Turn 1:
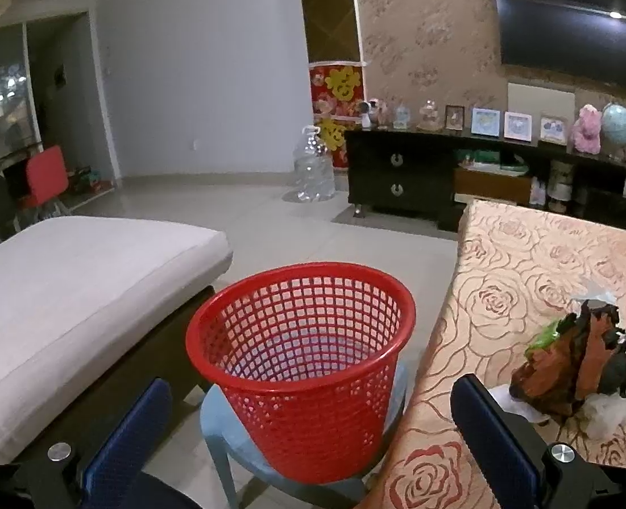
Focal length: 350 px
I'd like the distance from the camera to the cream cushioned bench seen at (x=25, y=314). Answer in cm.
Maybe 41.0 cm.

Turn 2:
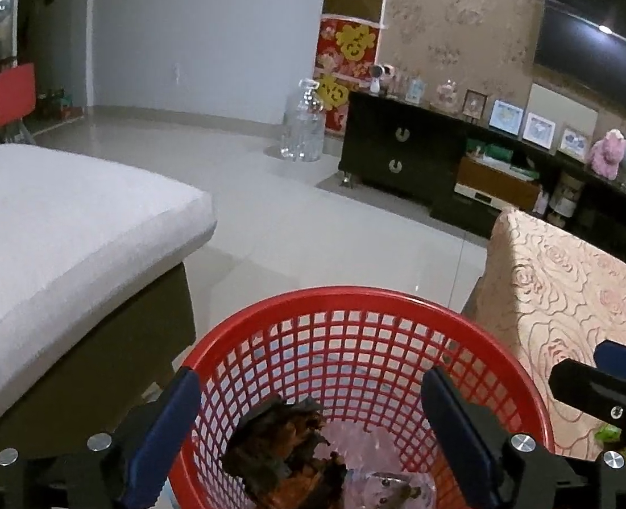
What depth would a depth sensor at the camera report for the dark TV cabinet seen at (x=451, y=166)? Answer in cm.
I'd say 133.5 cm.

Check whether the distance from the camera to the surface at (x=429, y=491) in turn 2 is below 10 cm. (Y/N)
N.

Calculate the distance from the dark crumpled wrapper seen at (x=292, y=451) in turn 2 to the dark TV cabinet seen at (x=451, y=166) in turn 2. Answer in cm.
About 136.9 cm.

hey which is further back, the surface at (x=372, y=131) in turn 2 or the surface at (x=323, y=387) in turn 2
The surface at (x=372, y=131) in turn 2 is farther.

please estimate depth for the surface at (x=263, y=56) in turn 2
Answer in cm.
191.9 cm from the camera.

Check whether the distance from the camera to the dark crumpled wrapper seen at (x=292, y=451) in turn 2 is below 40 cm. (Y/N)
Y.

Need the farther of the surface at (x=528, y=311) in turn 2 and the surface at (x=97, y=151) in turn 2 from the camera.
I'd go with the surface at (x=97, y=151) in turn 2.

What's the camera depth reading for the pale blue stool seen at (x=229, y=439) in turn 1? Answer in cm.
It's 38.9 cm away.

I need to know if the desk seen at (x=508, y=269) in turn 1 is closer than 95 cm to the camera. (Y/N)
Y.

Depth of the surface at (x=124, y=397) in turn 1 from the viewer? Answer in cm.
Somewhere near 48.2 cm.

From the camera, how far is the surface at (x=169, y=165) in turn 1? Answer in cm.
Looks like 292.9 cm.

